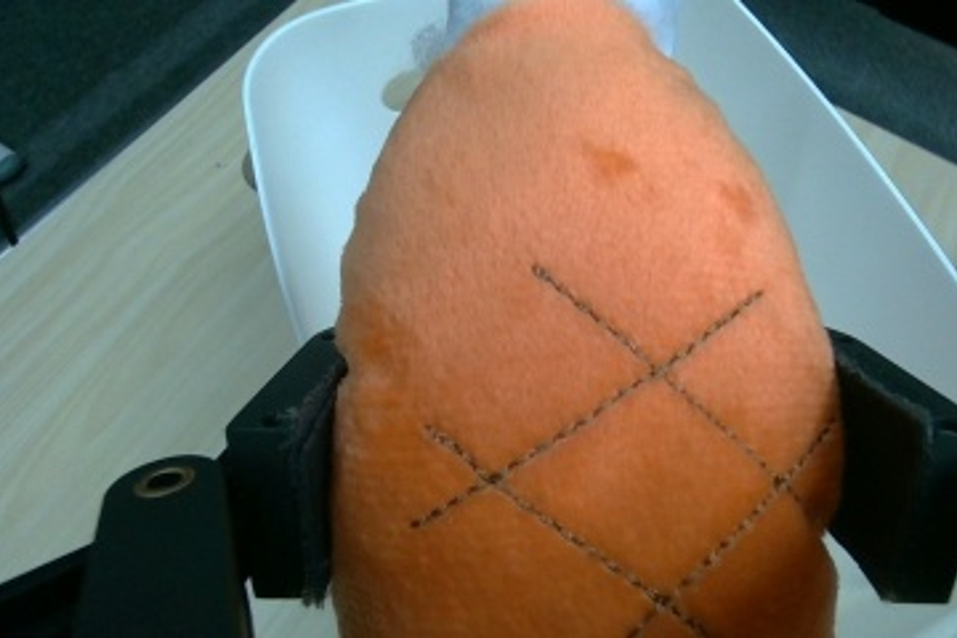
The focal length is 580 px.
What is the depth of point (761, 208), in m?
0.07
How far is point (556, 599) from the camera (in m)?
0.07
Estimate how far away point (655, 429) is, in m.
0.07
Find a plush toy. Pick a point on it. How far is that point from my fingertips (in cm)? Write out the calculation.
Where the fingertips would meet: pixel (575, 357), depth ≈ 11.4 cm
Plush toy: pixel (591, 437), depth ≈ 6.6 cm
Ahead = object depth − fingertip depth = 6.6 − 11.4 = -4.8 cm
Right of the fingertips ≈ -0.2 cm
Down from the fingertips ≈ 0.6 cm
Straight-line distance = √(ahead² + right² + down²) = √((-4.8)² + (-0.2)² + 0.6²) = 4.8 cm
